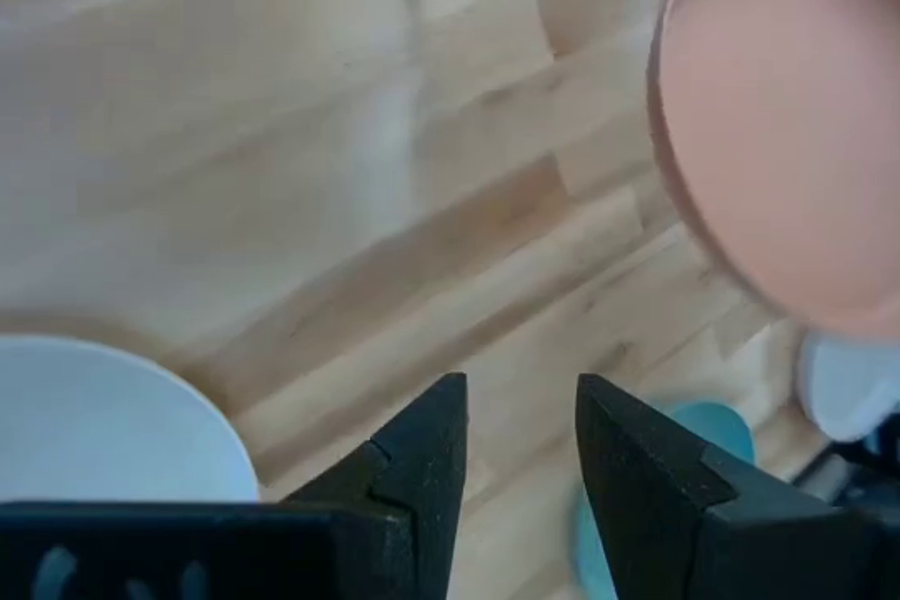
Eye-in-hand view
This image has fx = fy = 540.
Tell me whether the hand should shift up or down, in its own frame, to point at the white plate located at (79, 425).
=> Down.
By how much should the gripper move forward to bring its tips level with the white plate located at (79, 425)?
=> 10.4 centimetres.
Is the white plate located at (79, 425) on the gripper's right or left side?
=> Left.
